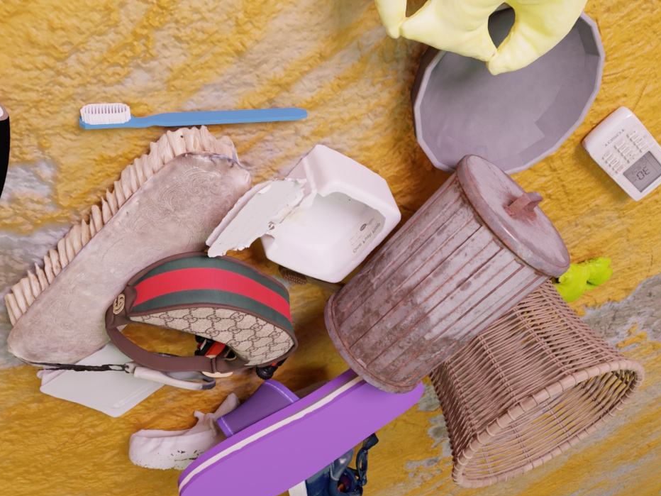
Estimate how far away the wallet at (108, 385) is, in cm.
65.5
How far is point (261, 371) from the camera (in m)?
0.662
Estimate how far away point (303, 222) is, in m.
0.524
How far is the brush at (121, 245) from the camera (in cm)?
54.4
